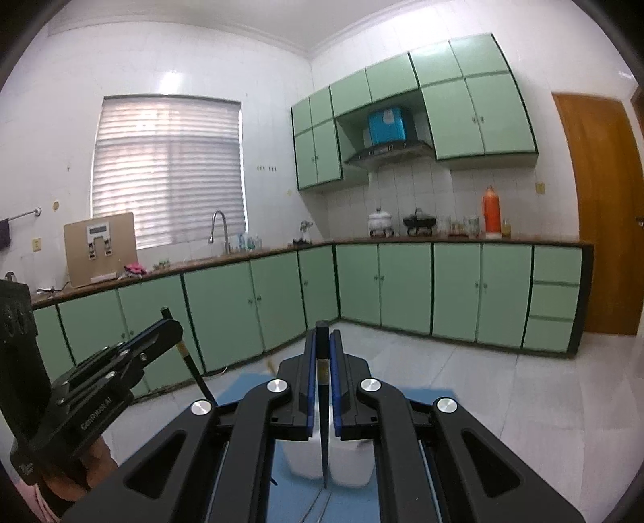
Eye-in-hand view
From the camera's point of view, is the white holder at (346, 463) or the point at (391, 195) farther away?
=> The point at (391, 195)
Estimate, in the real 3D scene, the distance from the sink tap at (226, 236) to the white holder at (346, 463). Write numbers in words.
=> Six feet
From where the camera sits, does the point at (464, 132) lie nearer than the point at (368, 303)? True or false?
=> True
Compute the depth of the sink tap at (226, 236) in camera coordinates. Write numbers in words.
=> Six feet
How far away does the point at (257, 137) sit from the point where this was shot? Write numbers in words.
=> Seven feet
How far do you reckon the point at (464, 132) is from the point at (257, 137)? Write numbers in words.
=> Six feet
Let me check the distance from the point at (479, 316) to the point at (406, 353). Write numbers in words.
=> Two feet
